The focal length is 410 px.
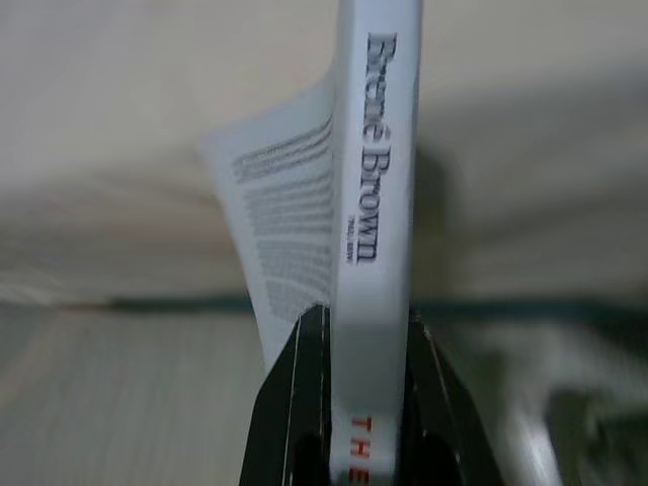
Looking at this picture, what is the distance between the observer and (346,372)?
68 millimetres

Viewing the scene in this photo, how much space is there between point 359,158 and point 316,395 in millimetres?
40

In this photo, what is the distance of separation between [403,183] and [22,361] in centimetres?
106.4

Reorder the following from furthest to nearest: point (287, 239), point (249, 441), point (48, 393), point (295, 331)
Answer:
point (48, 393) > point (287, 239) > point (295, 331) > point (249, 441)

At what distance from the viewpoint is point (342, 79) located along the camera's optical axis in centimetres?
6.7

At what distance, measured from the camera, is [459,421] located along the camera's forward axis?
0.066 meters

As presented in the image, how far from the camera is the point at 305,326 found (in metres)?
0.087

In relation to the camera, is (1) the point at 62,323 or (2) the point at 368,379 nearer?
(2) the point at 368,379

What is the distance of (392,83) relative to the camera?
0.065 metres

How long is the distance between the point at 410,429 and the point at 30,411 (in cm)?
101.3

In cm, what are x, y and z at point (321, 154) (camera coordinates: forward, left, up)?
(12.3, 0.1, 2.6)

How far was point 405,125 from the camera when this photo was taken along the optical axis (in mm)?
65

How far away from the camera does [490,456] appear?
6.2 cm

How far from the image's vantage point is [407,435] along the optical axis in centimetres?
7.0

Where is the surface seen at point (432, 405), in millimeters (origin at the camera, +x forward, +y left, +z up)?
(68, -18, -27)

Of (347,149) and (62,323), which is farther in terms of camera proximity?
(62,323)

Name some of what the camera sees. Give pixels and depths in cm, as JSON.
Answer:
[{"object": "thin white book", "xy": [377, 172], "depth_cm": 6.6}]

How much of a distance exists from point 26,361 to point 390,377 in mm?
1046
